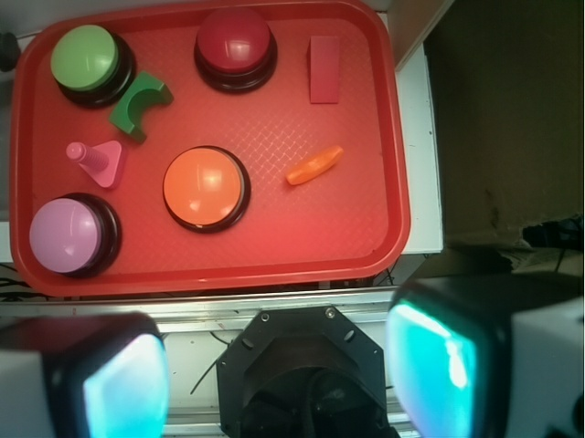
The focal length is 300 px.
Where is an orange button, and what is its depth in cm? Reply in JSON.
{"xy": [204, 187], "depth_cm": 28.2}
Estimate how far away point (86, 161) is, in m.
0.282
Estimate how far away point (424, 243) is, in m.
0.321
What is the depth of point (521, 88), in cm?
25.9
